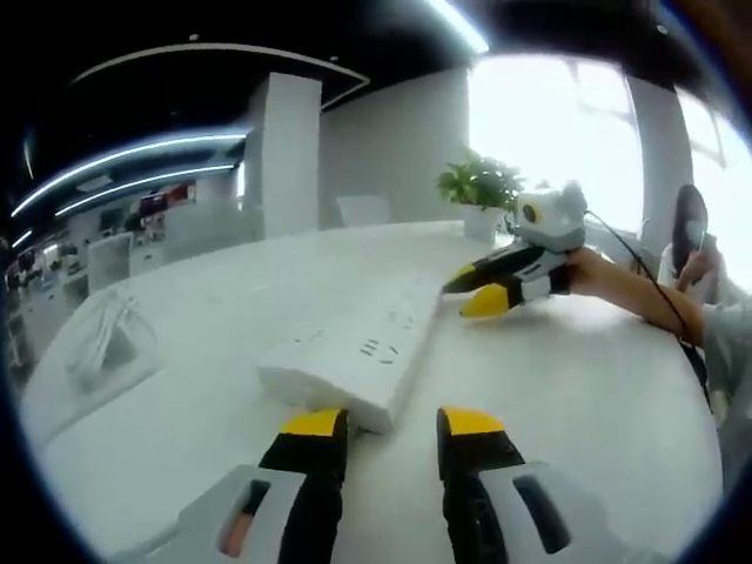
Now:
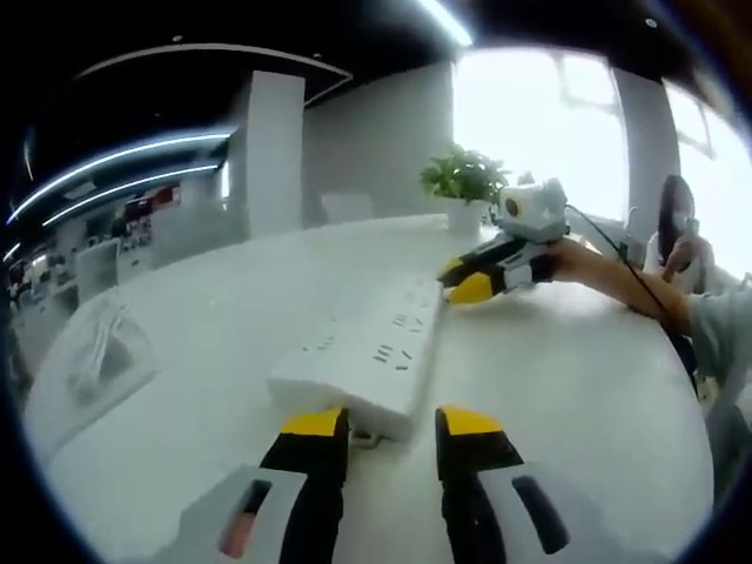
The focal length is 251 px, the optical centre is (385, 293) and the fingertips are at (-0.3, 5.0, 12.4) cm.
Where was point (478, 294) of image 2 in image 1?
[494, 305]
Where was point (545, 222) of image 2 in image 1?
[564, 229]
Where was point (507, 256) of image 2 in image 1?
[524, 266]
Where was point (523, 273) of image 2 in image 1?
[541, 284]
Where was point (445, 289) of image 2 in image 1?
[451, 293]
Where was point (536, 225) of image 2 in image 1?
[554, 232]
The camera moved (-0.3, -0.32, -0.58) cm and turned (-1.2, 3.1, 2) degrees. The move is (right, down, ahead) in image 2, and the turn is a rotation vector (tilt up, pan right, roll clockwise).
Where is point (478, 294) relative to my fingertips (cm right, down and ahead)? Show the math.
Same point in image 1: (494, 305)
Lens distortion: small
Corrected for the turn = (494, 305) rotated by (1.2, -3.1, -2) degrees = (478, 296)
Parallax in y = 296 - 294 = 2 px, too small to triangulate
Estimated depth: about 24.1 cm
Right of the camera: about 9.4 cm
Down from the camera: about 0.1 cm
Offset = (right, down, depth) - fingertips = (9.4, 0.1, 24.1) - (-0.3, 5.0, 12.4) = (9.7, -4.9, 11.7) cm
If I closed now, would that point be between the fingertips? no
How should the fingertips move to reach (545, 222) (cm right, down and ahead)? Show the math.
Same point in image 1: (564, 229)
Lens distortion: too large to triangulate
Estimated depth: about 21.7 cm
Right of the camera: about 16.9 cm
Down from the camera: about -7.5 cm
Offset = (right, down, depth) - fingertips = (16.9, -7.5, 21.7) - (-0.3, 5.0, 12.4) = (17.2, -12.5, 9.3) cm
If I closed now, would that point be between the fingertips? no
